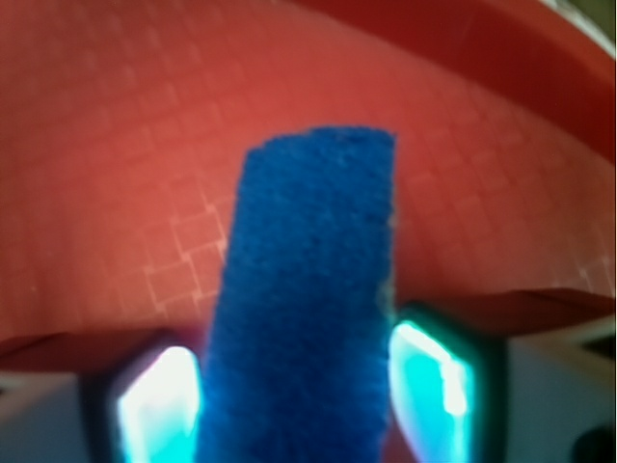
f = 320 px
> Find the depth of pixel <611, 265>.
0.070 m from the camera.
